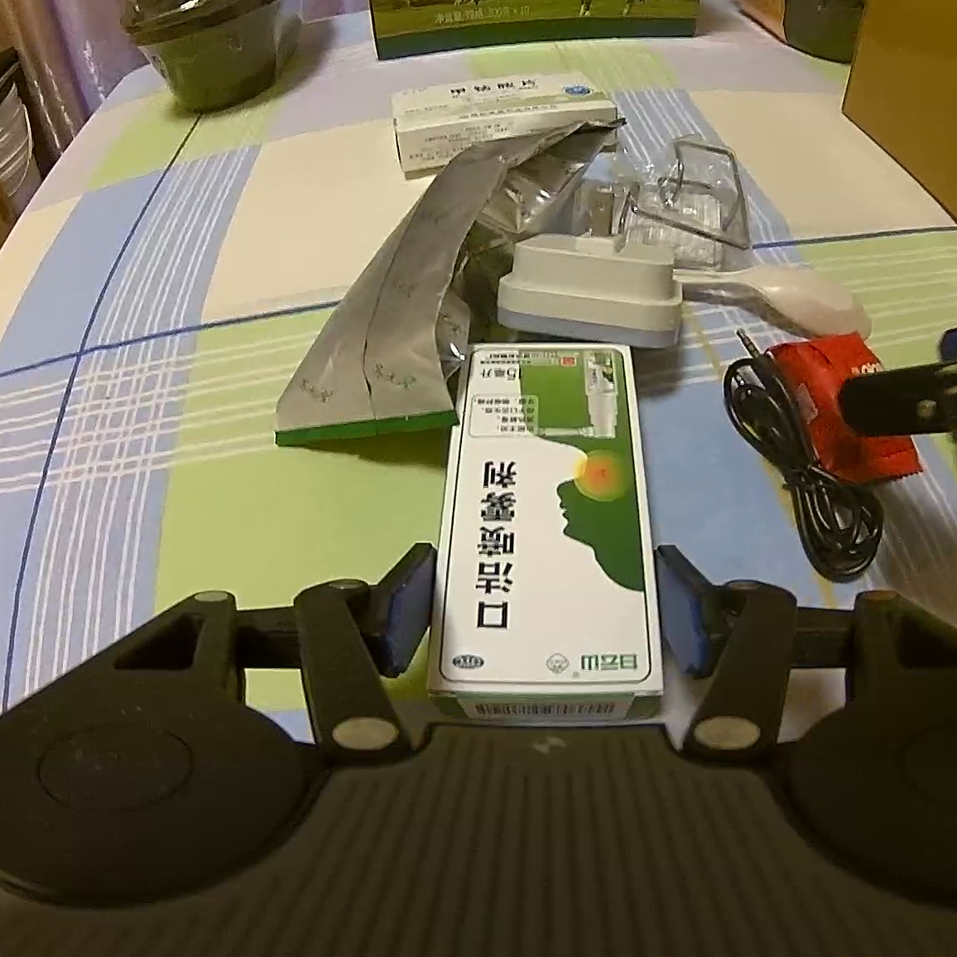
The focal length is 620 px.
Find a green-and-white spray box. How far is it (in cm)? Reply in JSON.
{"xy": [547, 519], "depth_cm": 15.2}
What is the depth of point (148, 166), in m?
0.34
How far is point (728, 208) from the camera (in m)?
0.27
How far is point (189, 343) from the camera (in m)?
0.24
